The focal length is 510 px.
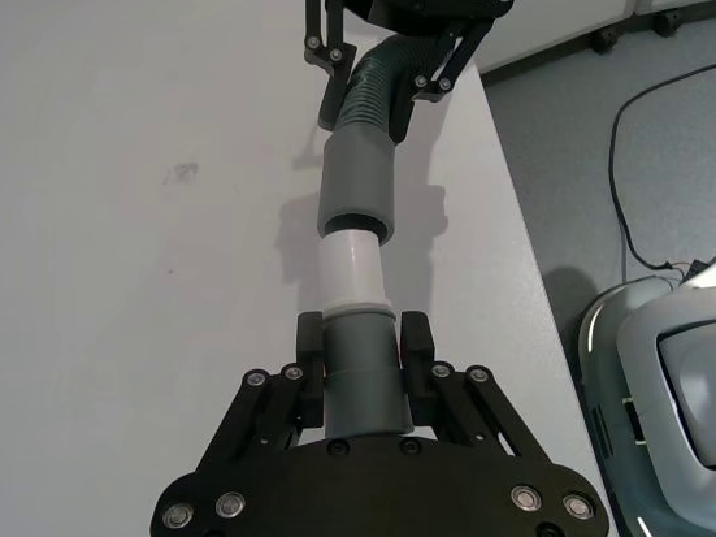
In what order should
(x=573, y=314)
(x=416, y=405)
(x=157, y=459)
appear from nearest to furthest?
(x=416, y=405) < (x=157, y=459) < (x=573, y=314)

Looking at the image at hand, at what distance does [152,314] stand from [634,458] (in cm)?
63.5

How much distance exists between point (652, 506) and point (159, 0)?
80.7 centimetres

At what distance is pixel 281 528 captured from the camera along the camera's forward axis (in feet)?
0.355

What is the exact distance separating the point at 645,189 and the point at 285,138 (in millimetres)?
745

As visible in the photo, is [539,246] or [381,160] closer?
[381,160]

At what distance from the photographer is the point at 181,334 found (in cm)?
31.3

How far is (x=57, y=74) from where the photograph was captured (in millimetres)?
478

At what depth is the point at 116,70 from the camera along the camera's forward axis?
458 millimetres

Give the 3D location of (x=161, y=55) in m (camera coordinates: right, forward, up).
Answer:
(-0.175, 0.450, 0.190)

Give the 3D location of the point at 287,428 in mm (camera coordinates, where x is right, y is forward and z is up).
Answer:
(-20, 143, -45)

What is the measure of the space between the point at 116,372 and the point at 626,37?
1.100 meters

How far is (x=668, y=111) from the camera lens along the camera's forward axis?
0.926 metres

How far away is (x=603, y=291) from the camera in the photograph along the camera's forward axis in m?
0.825

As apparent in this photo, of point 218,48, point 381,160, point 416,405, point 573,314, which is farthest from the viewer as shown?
point 573,314

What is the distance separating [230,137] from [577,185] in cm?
71.6

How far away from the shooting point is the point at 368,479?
0.392ft

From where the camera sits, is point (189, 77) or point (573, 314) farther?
point (573, 314)

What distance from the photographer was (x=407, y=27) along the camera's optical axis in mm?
218

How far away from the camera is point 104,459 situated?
27.7 cm

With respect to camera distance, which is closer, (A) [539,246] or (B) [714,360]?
(B) [714,360]

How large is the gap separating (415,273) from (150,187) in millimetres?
220

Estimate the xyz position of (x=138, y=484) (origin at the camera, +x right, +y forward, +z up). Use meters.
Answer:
(-0.117, 0.268, -0.115)
